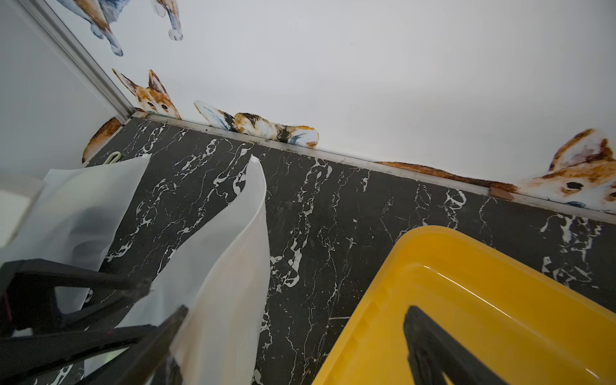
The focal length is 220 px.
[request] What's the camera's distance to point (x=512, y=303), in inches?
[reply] roughly 9.3 in
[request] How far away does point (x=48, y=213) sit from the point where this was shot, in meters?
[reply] roughly 0.381 m
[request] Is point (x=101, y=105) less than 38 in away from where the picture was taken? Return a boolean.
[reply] true
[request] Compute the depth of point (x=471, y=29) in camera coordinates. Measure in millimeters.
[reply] roughly 215 mm
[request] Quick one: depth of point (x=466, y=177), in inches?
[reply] roughly 13.9 in
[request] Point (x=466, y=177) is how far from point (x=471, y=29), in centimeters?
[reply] roughly 21.4 cm
